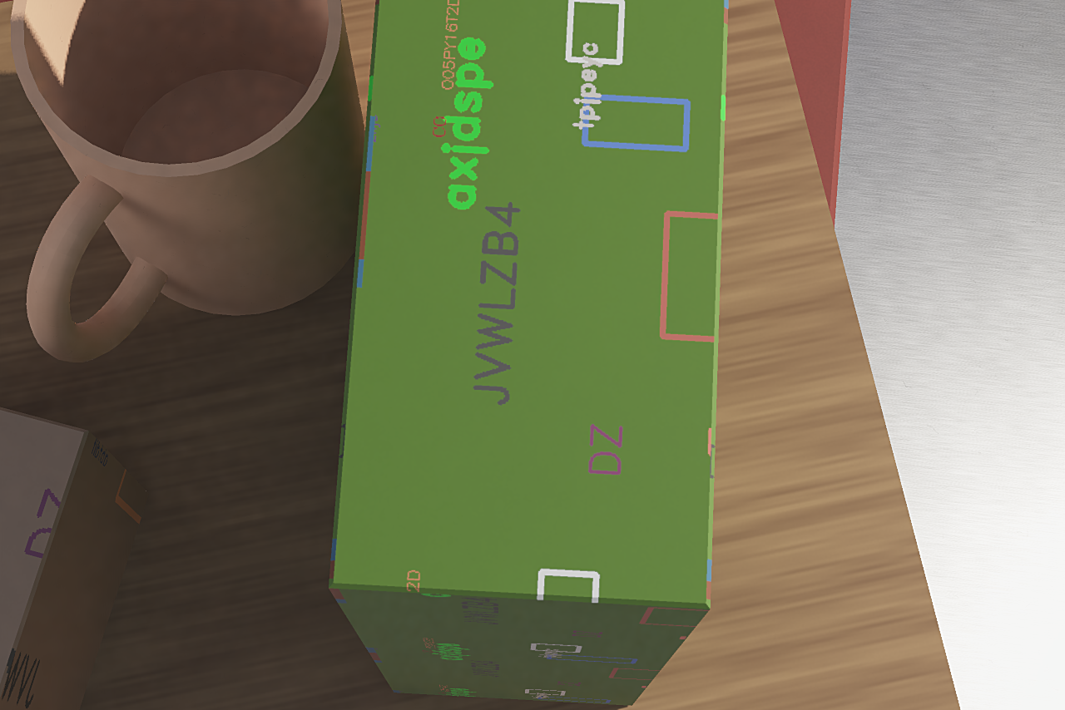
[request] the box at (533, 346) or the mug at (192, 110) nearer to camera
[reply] box
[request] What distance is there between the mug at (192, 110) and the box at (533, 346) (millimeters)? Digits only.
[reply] 253
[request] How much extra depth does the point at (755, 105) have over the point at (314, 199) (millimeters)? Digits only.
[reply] 77
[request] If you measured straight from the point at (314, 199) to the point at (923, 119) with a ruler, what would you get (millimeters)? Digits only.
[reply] 957
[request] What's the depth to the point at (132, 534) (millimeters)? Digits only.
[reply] 525
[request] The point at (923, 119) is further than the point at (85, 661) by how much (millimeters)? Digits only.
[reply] 867
